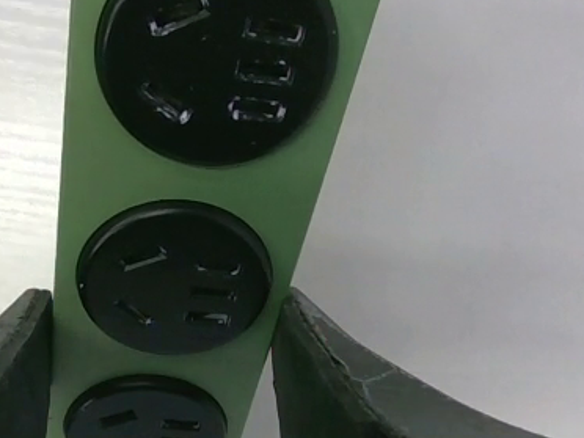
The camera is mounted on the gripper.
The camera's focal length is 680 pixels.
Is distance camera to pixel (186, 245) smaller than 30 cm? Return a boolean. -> true
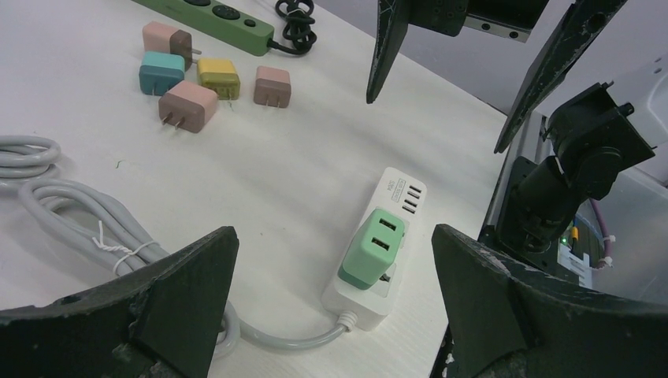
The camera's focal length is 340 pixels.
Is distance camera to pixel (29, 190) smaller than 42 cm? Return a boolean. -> true
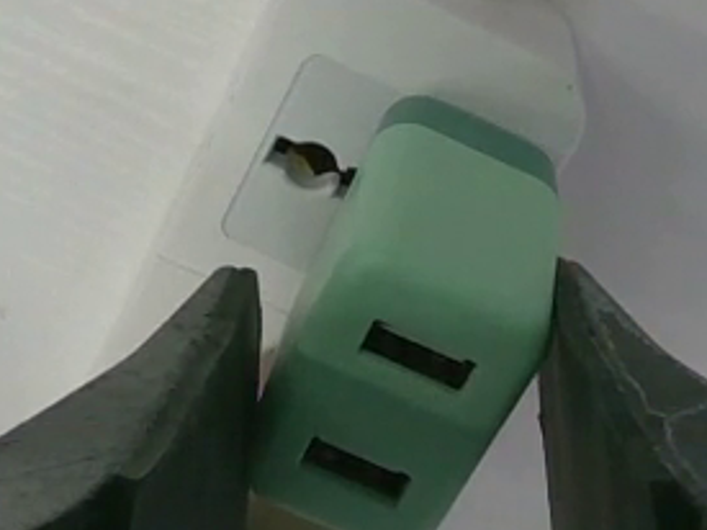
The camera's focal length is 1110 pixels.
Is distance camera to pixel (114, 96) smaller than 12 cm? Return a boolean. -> false
